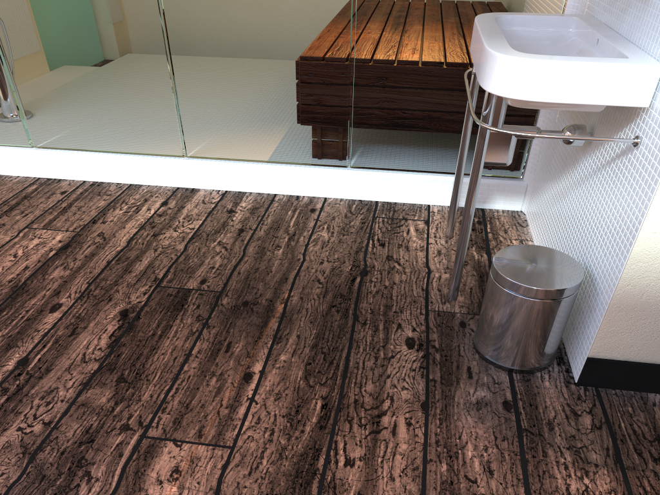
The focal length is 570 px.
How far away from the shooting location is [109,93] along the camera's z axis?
227 centimetres

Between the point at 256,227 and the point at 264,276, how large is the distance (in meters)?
0.34

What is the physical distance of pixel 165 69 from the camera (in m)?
2.18

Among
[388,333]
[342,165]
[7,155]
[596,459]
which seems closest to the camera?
[596,459]

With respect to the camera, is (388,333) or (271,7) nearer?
(388,333)

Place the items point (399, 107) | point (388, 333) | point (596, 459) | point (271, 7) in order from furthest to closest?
1. point (399, 107)
2. point (271, 7)
3. point (388, 333)
4. point (596, 459)

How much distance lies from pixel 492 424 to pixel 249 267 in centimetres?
94

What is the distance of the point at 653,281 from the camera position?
4.08ft

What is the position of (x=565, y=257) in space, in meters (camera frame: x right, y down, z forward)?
(0.59, -0.03, 1.44)

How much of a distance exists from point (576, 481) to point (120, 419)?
1.04 m

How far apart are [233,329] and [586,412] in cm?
95

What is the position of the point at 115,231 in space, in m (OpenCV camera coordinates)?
(-0.80, -0.14, 2.11)

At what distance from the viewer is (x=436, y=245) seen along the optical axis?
205 centimetres

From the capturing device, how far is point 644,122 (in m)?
1.20

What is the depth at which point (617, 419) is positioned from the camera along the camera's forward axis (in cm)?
137

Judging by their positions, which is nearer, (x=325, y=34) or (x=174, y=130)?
(x=325, y=34)

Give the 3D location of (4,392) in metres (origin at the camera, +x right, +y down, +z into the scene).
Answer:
(-0.81, 0.30, 1.42)

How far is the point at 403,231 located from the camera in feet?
7.02

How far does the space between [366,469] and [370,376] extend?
0.28m

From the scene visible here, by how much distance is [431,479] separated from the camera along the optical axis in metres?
1.23

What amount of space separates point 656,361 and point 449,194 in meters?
1.09

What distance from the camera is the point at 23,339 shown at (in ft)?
5.21

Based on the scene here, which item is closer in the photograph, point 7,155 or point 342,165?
point 342,165
